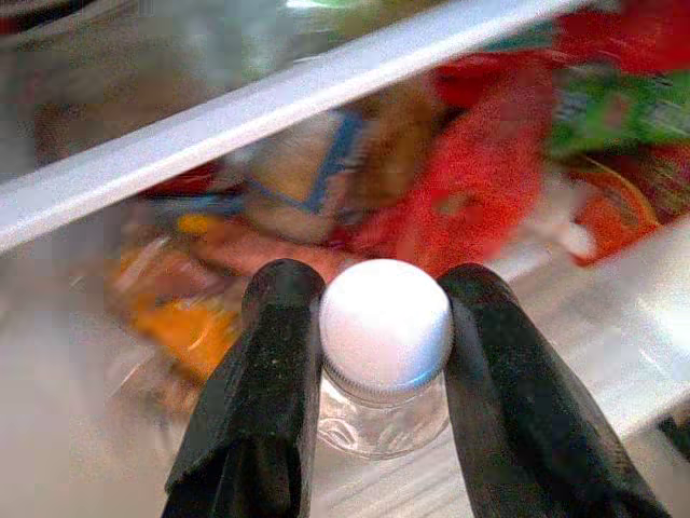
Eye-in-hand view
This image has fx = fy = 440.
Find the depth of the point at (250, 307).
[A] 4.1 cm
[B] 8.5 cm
[B]

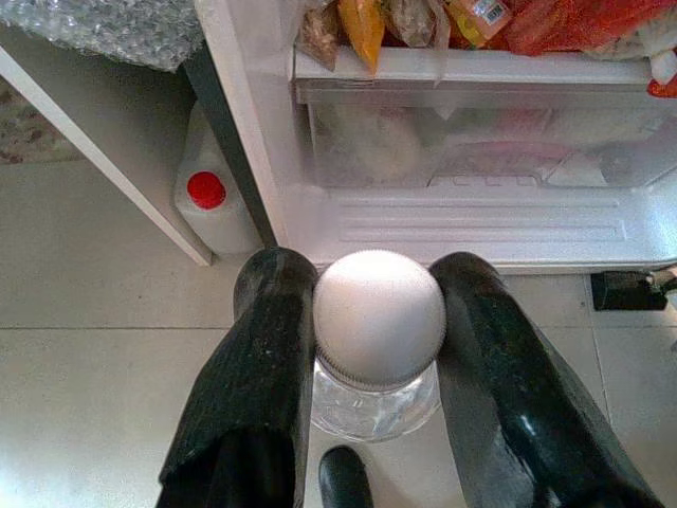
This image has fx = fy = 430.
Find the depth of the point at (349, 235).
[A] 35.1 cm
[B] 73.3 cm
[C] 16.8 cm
[B]

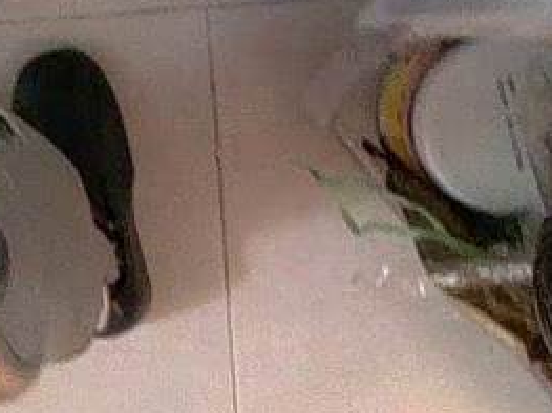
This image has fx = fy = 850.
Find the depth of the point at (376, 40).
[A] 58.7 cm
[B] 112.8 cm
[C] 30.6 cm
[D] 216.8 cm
[A]

